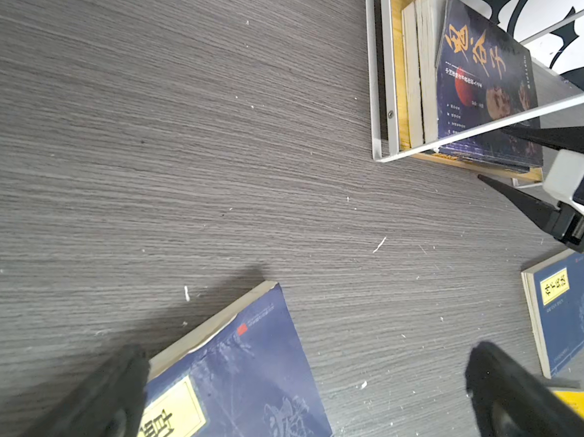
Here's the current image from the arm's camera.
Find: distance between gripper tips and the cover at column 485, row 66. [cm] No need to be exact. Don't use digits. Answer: thirty-eight centimetres
